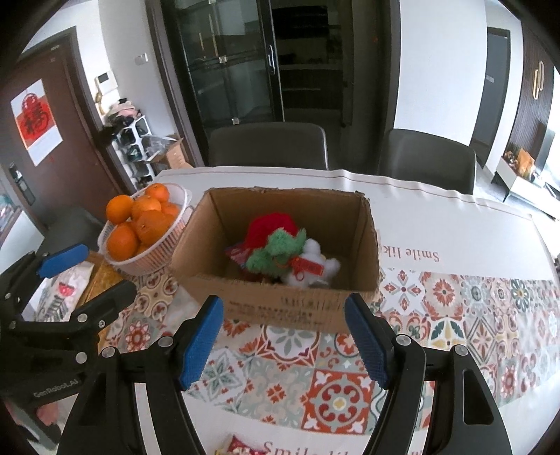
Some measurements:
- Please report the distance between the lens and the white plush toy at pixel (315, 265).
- about 26.4 cm
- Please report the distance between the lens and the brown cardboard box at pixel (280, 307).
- about 23.8 cm
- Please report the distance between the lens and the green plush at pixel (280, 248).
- about 25.3 cm
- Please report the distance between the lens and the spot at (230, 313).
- about 30.2 cm
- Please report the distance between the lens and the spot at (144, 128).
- about 135.4 cm
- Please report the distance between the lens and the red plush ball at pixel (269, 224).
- about 27.3 cm
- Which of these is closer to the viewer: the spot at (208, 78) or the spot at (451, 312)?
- the spot at (451, 312)
